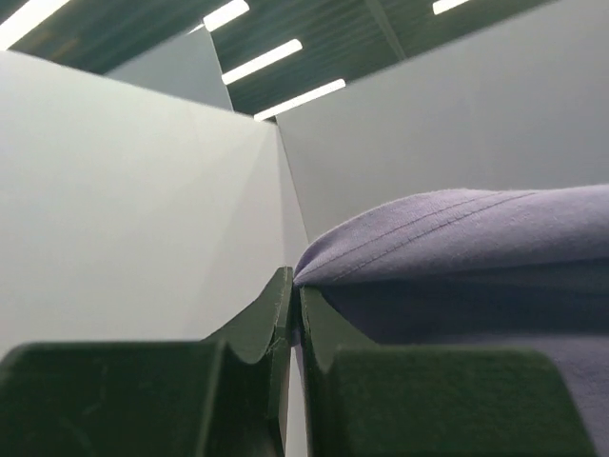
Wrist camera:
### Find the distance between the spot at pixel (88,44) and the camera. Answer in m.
roughly 2.869 metres

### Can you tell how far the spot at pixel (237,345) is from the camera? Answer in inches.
roughly 3.0 inches

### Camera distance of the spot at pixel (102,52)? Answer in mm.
roughly 2881 millimetres

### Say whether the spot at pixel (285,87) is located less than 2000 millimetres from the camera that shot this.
nope

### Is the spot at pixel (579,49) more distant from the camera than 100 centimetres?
nope

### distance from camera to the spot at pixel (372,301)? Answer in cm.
roughly 12.9 centimetres

